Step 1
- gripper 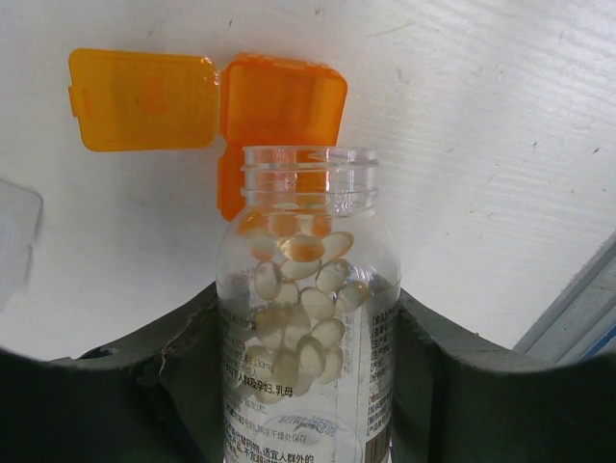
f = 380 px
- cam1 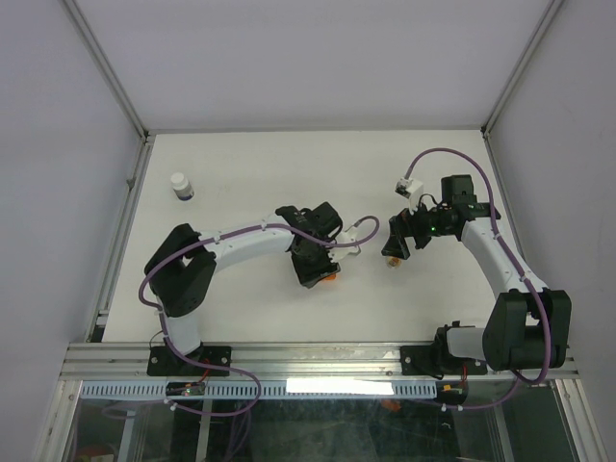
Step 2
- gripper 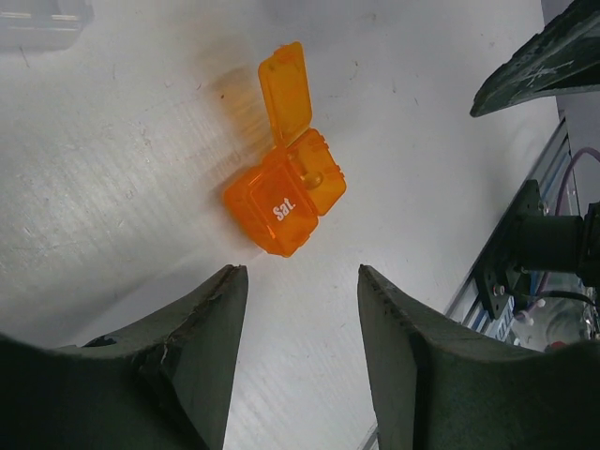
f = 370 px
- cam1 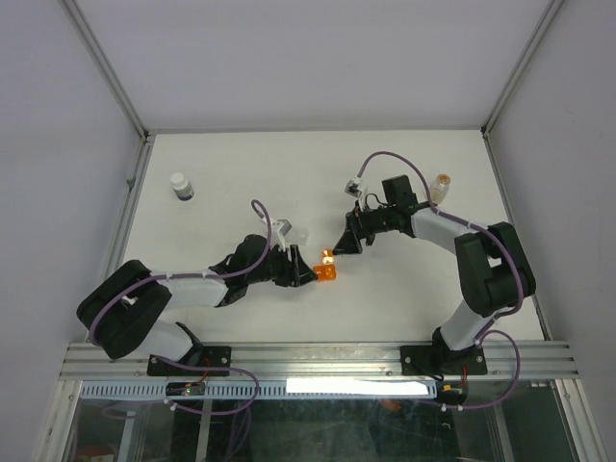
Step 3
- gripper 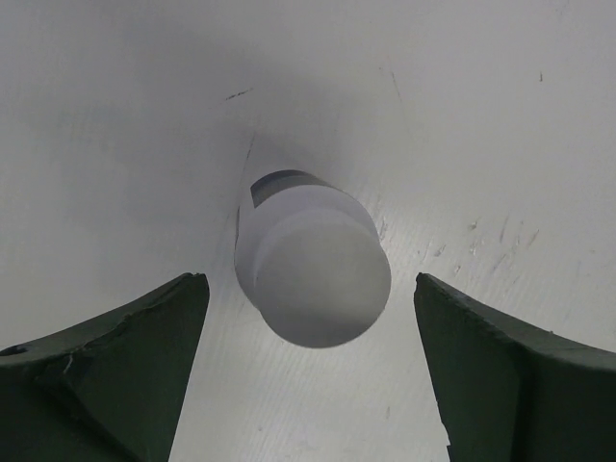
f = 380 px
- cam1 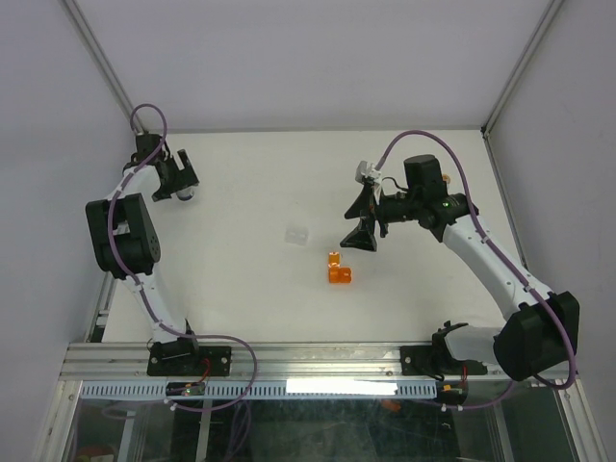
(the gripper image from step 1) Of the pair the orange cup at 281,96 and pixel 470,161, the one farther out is pixel 470,161.
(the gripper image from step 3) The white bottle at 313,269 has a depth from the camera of 0.103 metres.
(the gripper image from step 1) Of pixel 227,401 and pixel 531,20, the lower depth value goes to pixel 227,401.
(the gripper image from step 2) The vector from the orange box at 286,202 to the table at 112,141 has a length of 0.075 metres.
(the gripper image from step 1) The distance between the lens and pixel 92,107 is 0.104 metres.
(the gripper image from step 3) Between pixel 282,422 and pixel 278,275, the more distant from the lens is pixel 282,422.
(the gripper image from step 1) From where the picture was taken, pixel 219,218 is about 0.169 metres away.
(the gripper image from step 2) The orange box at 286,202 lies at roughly 0.169 metres from the camera.
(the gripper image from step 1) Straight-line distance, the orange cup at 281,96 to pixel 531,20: 0.093 metres.
